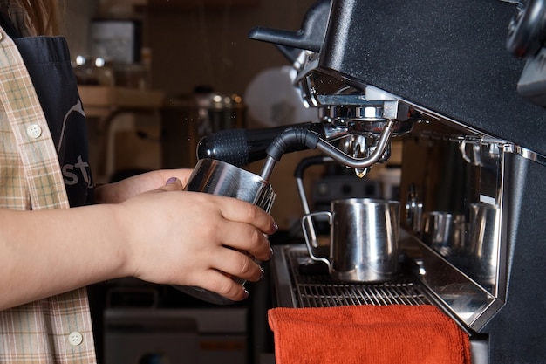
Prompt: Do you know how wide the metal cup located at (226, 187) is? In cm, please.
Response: 8.2 cm

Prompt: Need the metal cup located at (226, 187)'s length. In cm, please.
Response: 13.0 cm

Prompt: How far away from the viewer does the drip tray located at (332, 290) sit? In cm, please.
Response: 132.9 cm

